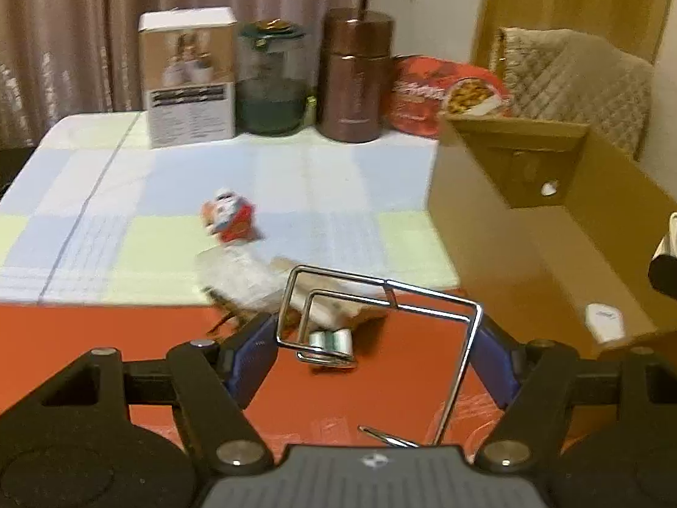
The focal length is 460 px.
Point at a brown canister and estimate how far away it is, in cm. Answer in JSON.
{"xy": [357, 64], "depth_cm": 64.4}
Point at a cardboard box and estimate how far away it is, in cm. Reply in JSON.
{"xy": [184, 46], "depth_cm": 55.7}
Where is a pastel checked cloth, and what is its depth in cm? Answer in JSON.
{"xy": [97, 222], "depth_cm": 47.2}
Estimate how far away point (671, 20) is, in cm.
84.4
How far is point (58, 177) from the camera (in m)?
0.530
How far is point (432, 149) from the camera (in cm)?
72.3
